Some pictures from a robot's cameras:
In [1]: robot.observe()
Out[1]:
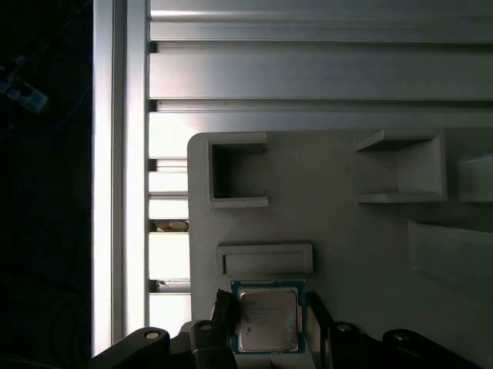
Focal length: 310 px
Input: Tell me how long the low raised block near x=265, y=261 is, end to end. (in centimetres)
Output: Roughly 5.6 cm at its longest.
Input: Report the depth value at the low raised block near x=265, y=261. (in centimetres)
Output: Roughly 18.3 cm from the viewpoint.
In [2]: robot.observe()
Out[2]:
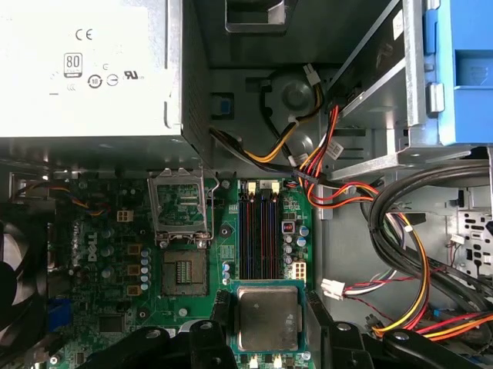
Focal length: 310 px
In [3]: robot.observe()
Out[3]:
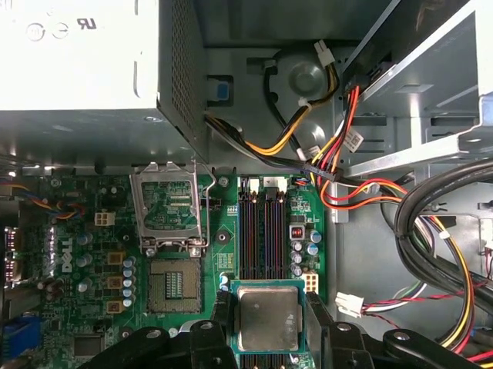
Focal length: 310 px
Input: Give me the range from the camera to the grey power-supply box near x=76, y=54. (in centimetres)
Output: Roughly 10.0 cm from the viewpoint.
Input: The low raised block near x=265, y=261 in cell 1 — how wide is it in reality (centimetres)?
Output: Around 1.9 cm across.
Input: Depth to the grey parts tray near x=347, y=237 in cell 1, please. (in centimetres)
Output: 19.3 cm.
